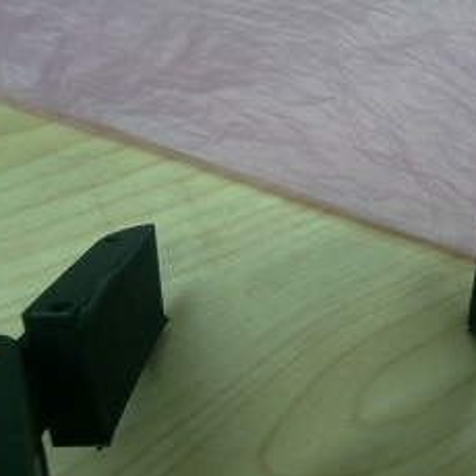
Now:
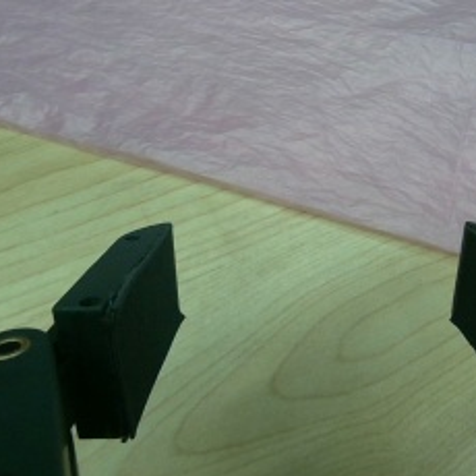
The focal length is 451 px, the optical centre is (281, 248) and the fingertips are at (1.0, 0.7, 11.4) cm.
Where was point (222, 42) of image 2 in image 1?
out of view
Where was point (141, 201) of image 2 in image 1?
[95, 184]
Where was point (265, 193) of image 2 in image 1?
[261, 178]
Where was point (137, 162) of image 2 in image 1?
[93, 129]
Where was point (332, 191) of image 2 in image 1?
[351, 178]
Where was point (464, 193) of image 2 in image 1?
out of view
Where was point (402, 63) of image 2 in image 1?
[448, 3]
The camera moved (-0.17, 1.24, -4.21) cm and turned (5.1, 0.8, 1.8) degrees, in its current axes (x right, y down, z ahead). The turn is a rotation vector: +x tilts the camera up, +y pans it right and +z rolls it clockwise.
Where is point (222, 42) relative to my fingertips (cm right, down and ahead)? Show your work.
Same point in image 1: out of view, so can't triangulate
Depth ≈ 21.6 cm
Right of the camera = (x - centre x) · depth / focal length = (222 - 281) · 21.6 / 451 = -2.8 cm
Down from the camera = (y - centre y) · depth / focal length = (42 - 248) · 21.6 / 451 = -9.9 cm
From the fingertips = (right, down, depth) - fingertips = (-2.8, -9.9, 21.6) - (1.0, 0.7, 11.4) = (-3.8, -10.6, 10.2) cm
Between the fingers? no
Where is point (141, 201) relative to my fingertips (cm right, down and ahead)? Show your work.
Same point in image 1: (95, 184)
Lens distortion: small
Corrected for the turn = (95, 184) rotated by (-5.1, -0.8, -1.8) degrees = (88, 230)
Shift in x = 88 - 141 = -53 px
Pixels from centre = 88 - 281 = -193 px
Depth = (focal length · move right - pixels from centre · move ahead) / shift = (451 · (-0.17) - (-193) · (-4.21)) / (-53) = (-76.67 - 812.53) / (-53) = -889.2 / (-53) = 16.8 cm
Right of the camera = (x - centre x) · depth / focal length = (141 - 281) · 16.8 / 451 = -5.2 cm
Down from the camera = (y - centre y) · depth / focal length = (201 - 248) · 16.8 / 451 = -1.8 cm
From the fingertips = (right, down, depth) - fingertips = (-5.2, -1.8, 16.8) - (1.0, 0.7, 11.4) = (-6.2, -2.5, 5.4) cm
Between the fingers? no
